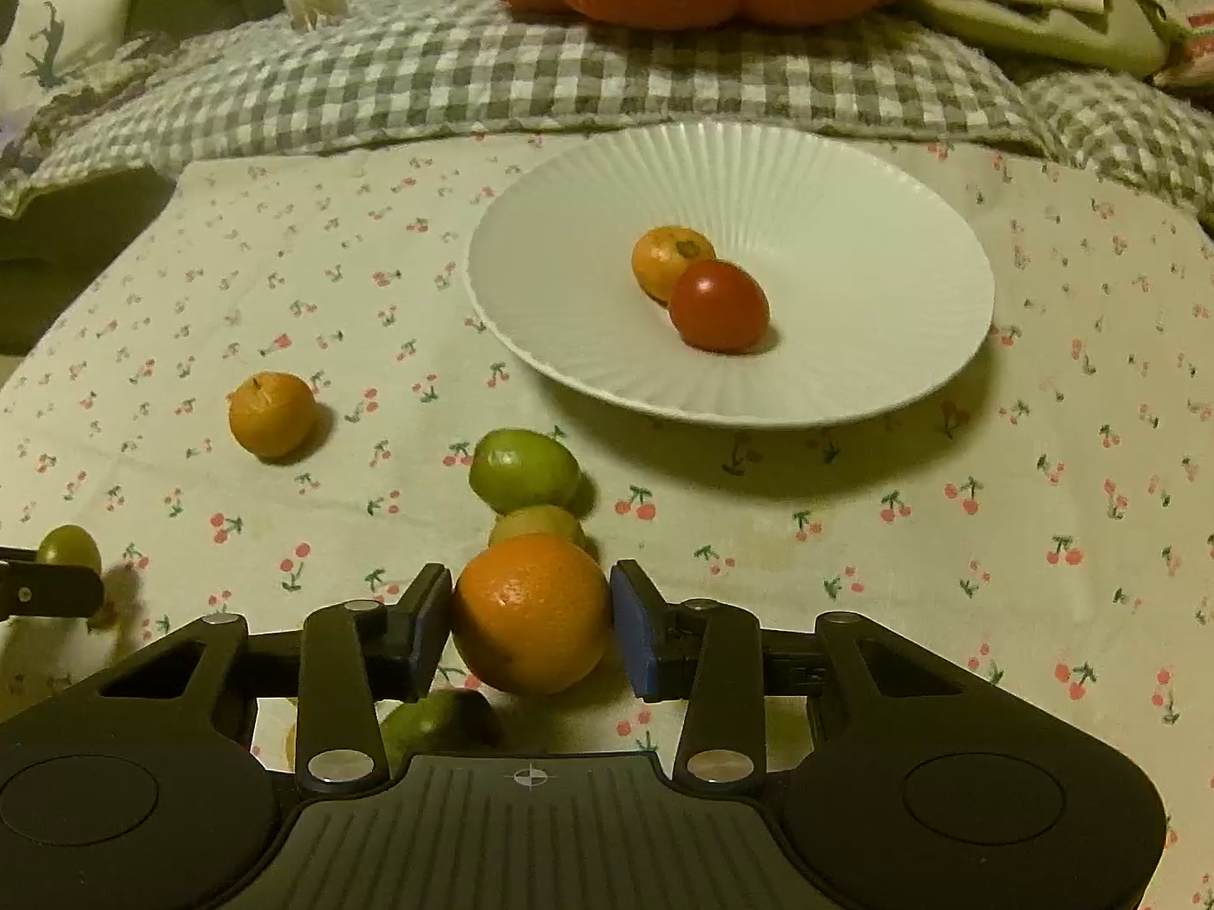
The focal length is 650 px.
### Does the red tomato seen at <716, 305> fall short of being as far from the camera as the small orange fruit seen at <529, 622>? Format: JSON
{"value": "no"}

### Does the small orange fruit seen at <529, 622> miss out on being the less distant of it and the red tomato seen at <716, 305> from the lens? Format: JSON
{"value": "no"}

### Coming at the red tomato seen at <716, 305> from the side opposite the small orange fruit seen at <529, 622>: is that the left or right in the camera image? Format: JSON
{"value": "right"}

### Which of the two gets the smaller horizontal pixel coordinate, the small orange fruit seen at <529, 622> or the red tomato seen at <716, 305>? Format: JSON
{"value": "the small orange fruit"}

### If the photo were rotated 90 degrees clockwise, which would be further right: the red tomato seen at <716, 305> or the small orange fruit seen at <529, 622>? Format: JSON
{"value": "the red tomato"}

